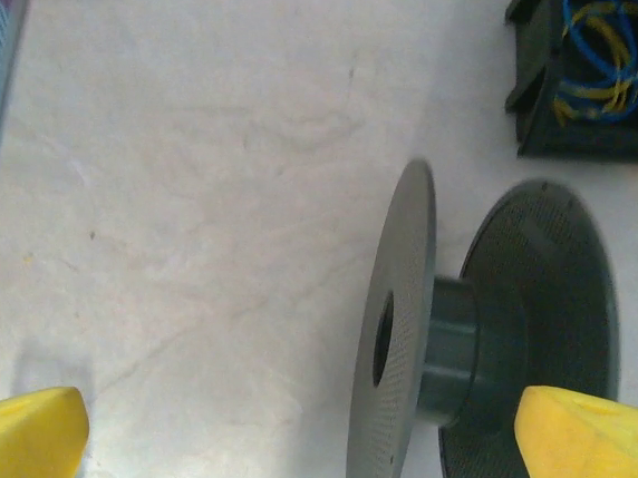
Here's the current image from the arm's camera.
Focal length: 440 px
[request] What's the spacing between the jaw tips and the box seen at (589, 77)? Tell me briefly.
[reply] Looks like 41.7cm.
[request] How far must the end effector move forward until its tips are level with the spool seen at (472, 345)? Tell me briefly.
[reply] Something like 10.9cm.
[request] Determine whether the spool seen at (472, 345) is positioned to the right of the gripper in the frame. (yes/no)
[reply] yes
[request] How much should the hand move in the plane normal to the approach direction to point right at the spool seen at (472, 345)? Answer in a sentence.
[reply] Shift 8.8cm to the right and 7.1cm down.
